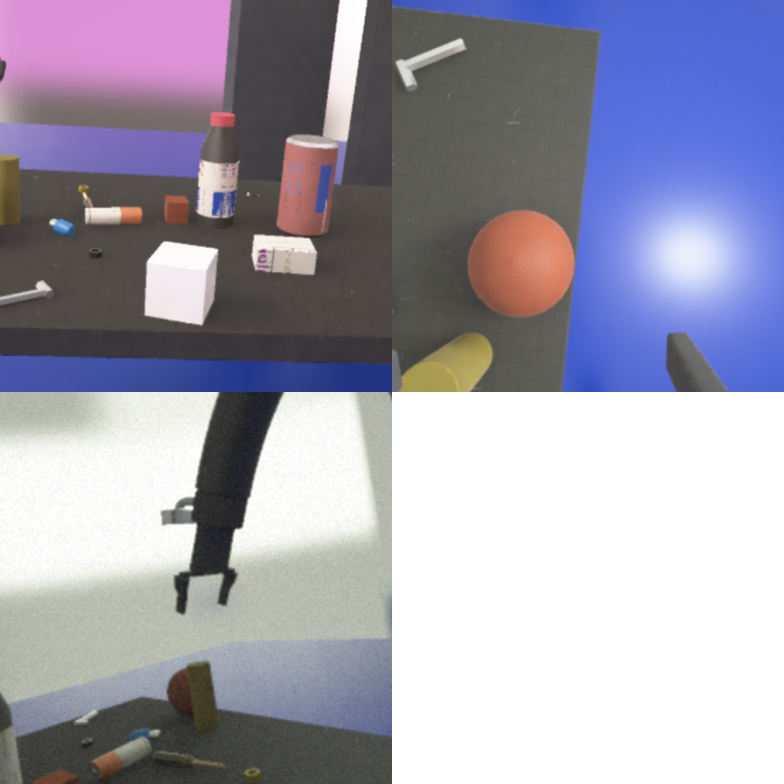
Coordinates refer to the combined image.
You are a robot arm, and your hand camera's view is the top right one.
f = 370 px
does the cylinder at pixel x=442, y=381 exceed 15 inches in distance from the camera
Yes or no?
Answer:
No
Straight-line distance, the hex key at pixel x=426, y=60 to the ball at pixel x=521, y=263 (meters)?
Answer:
0.187
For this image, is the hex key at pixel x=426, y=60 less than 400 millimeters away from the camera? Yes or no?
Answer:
Yes
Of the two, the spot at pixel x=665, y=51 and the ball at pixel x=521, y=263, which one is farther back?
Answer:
spot at pixel x=665, y=51
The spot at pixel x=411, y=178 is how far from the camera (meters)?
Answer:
0.271
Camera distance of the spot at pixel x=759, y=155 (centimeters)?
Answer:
103.6
